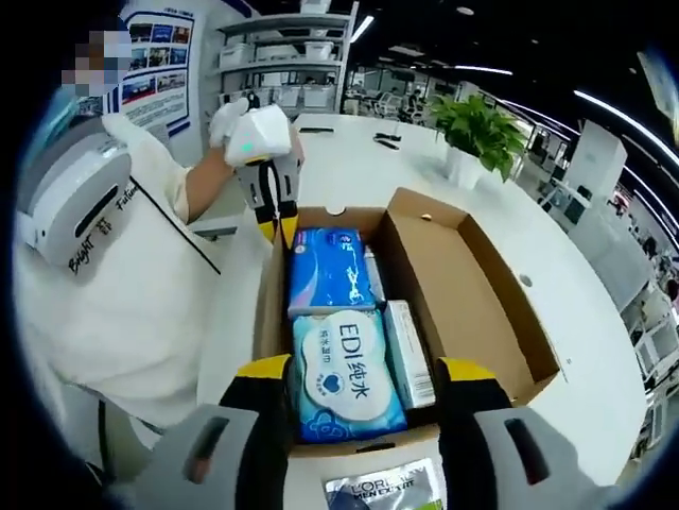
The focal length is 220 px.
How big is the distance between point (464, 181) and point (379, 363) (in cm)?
71.4

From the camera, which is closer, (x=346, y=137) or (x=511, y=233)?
(x=511, y=233)

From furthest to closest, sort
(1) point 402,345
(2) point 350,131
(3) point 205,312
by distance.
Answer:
(2) point 350,131 → (3) point 205,312 → (1) point 402,345

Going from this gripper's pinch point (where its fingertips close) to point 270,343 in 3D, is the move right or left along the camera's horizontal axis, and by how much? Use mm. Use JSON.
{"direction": "left", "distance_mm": 87}

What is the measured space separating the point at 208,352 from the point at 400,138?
3.838 ft

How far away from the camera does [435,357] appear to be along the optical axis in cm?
19.3

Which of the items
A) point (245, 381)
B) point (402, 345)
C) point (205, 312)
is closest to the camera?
point (245, 381)

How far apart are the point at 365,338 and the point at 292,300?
9.0 centimetres

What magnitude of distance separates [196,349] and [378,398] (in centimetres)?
23.4

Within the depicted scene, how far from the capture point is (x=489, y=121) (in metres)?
0.502

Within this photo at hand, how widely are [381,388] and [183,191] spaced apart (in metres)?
0.465

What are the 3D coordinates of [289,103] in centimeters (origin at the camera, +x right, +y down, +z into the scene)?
(-69.4, -158.3, 179.4)

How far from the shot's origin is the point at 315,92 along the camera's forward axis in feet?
5.731

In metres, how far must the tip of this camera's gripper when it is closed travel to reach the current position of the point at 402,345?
0.094

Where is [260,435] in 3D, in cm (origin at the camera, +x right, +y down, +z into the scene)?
(-3.1, 5.6, 5.0)

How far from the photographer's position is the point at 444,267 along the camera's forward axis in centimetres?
27.7

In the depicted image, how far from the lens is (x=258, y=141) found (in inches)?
7.13

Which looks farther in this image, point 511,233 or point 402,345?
point 511,233

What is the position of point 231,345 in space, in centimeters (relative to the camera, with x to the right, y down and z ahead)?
(-15.8, 10.9, 23.4)

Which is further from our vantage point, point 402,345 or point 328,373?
point 402,345

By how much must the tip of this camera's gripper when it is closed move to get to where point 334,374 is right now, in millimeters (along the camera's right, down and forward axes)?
(-32, 48, 54)

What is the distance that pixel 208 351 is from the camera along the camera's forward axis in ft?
0.721

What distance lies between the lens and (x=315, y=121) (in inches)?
44.66

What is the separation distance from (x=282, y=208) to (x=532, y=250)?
643 mm

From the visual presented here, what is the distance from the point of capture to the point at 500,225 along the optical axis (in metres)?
0.554

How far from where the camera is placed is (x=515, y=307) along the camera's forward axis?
25.2 cm

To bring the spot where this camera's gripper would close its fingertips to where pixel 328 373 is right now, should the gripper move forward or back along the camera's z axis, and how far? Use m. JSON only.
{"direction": "forward", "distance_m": 0.054}
